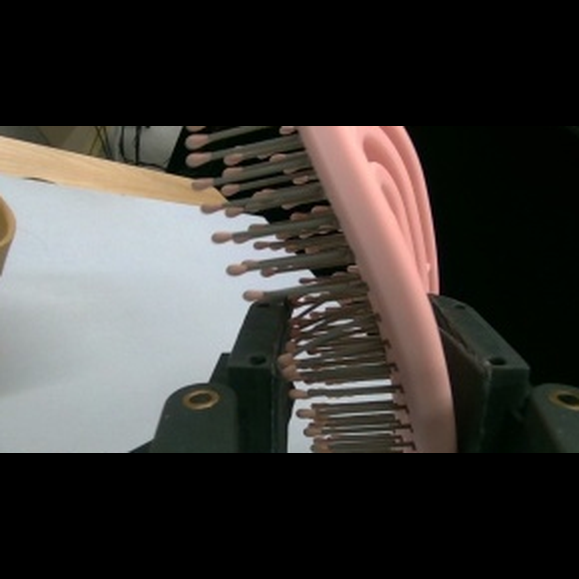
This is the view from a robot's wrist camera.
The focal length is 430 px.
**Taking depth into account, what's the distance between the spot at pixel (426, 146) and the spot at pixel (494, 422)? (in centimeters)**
118.5

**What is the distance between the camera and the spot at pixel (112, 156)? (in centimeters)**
166.9

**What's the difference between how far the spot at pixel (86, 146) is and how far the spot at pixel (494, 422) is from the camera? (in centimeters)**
148.0

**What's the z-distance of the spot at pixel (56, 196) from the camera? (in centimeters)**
35.3

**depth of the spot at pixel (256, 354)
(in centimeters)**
8.1

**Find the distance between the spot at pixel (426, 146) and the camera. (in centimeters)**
113.9

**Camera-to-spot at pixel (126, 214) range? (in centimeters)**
39.1

